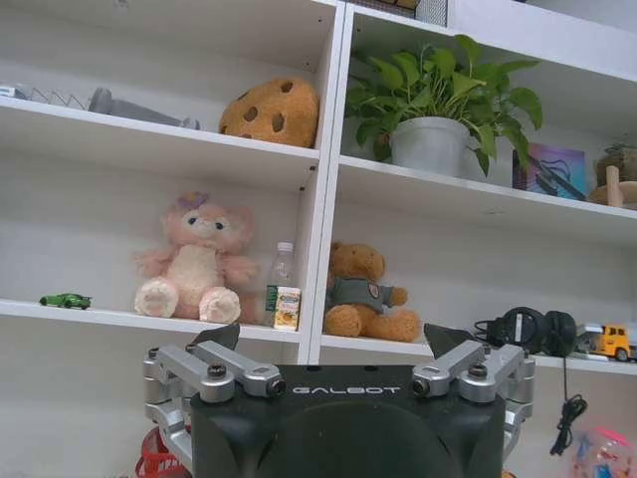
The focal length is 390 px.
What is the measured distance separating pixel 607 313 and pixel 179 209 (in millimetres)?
1179

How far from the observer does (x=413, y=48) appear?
2.944 feet

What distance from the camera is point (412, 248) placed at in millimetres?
1010

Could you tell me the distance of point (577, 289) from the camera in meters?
1.087

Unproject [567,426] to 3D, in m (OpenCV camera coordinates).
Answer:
(0.492, 0.357, 0.747)

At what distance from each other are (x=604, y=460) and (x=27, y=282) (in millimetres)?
1385

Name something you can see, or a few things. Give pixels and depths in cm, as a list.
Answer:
- tiny green toy car (66, 301): 63.4 cm
- small tin (288, 309): 72.3 cm

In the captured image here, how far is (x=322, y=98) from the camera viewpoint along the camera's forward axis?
0.815 meters

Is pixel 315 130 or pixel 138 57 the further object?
pixel 138 57

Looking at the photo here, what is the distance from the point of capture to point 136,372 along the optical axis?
84.0cm

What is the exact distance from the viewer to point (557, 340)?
2.641 ft

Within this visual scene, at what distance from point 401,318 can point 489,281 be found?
1.313ft

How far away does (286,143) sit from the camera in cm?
81.3

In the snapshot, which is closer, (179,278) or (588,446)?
(179,278)

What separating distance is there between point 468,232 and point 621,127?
1.947 feet

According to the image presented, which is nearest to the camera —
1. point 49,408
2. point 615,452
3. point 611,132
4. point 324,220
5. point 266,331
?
point 266,331

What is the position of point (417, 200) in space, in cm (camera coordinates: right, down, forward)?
(24.4, -9.7, 91.5)

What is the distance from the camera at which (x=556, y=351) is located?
819mm
